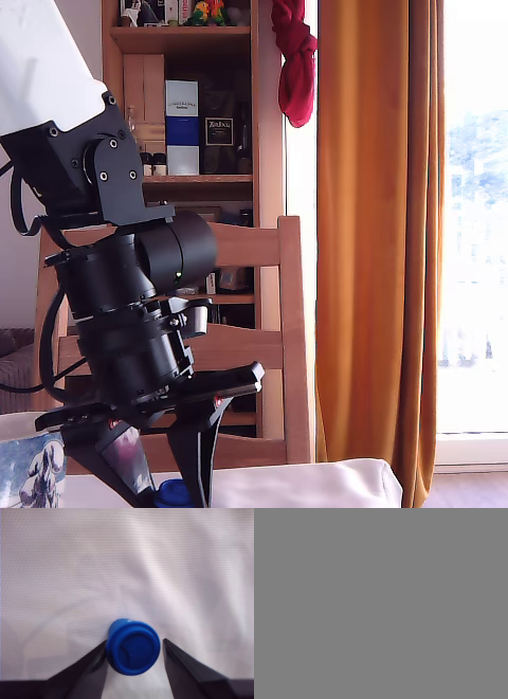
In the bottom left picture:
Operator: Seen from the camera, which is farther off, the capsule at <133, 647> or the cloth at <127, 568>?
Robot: The cloth sits farther back.
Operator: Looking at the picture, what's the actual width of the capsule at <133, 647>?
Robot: 3.5 cm wide.
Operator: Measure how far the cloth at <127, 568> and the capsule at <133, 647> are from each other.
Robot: roughly 6.7 cm
